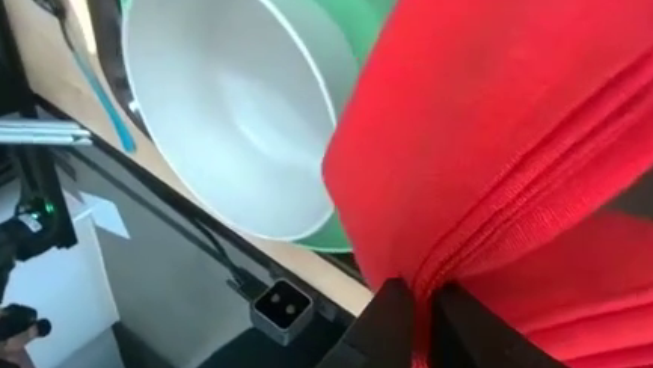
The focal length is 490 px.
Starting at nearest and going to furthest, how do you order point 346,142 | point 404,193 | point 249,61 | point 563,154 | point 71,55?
1. point 563,154
2. point 404,193
3. point 346,142
4. point 249,61
5. point 71,55

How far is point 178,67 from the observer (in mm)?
341

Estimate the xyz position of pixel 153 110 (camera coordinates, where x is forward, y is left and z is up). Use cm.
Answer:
(34.4, 11.6, 4.9)

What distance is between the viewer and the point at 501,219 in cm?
9.3

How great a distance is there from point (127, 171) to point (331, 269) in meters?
0.29

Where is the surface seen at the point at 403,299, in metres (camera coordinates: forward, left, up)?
(0.089, -0.014, -0.021)

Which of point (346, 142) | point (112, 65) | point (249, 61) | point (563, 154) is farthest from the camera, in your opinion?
point (112, 65)

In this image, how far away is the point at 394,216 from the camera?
0.12 m

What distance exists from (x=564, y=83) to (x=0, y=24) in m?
0.64

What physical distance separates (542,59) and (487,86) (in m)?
0.01

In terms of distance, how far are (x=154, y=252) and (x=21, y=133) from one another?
7.724ft

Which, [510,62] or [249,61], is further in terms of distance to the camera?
[249,61]

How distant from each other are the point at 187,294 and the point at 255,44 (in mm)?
2707

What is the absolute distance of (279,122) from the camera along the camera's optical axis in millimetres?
361

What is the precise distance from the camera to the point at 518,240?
95 millimetres

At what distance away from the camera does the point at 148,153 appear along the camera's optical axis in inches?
20.75

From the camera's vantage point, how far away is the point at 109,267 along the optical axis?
3408mm

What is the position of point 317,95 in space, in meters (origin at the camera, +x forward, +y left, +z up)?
(0.330, 0.005, 0.058)

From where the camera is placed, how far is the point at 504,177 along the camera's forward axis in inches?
3.61

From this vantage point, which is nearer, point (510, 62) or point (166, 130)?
point (510, 62)

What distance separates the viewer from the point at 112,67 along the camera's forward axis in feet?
1.46
